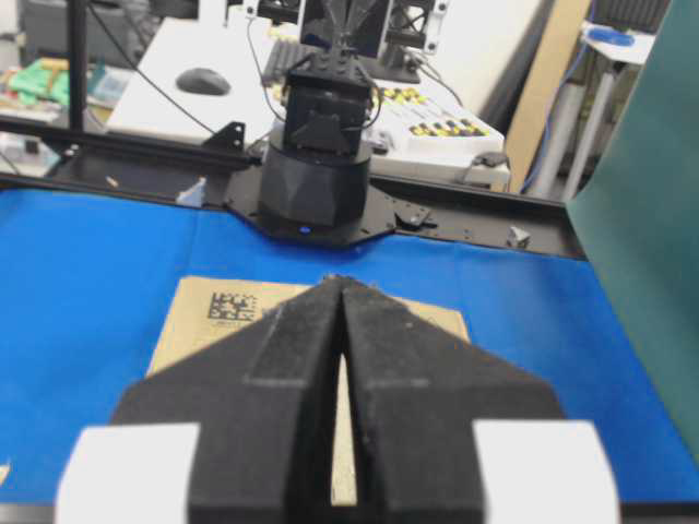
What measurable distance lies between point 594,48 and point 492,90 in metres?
0.443

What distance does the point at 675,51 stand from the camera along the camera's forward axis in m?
0.806

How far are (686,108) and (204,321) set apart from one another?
0.578 m

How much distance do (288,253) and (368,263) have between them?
87 mm

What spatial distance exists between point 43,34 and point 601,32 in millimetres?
2234

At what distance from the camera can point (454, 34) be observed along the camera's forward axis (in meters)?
2.755

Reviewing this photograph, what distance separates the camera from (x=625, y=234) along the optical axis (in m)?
0.816

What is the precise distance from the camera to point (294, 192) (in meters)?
0.786

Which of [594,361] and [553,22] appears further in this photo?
[553,22]

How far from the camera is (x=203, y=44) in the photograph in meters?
1.638

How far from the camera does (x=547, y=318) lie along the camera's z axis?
0.737 m

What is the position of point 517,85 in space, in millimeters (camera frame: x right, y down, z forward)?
(695, -749, 2859)

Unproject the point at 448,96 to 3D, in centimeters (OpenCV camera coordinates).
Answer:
(21.9, -37.0, 150.1)

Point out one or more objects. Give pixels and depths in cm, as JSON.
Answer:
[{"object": "box", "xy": [217, 312], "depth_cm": 46.8}]

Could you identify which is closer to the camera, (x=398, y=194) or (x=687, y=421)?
(x=687, y=421)

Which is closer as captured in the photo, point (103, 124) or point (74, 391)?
point (74, 391)

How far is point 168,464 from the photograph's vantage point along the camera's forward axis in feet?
0.219

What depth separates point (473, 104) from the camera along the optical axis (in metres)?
2.902
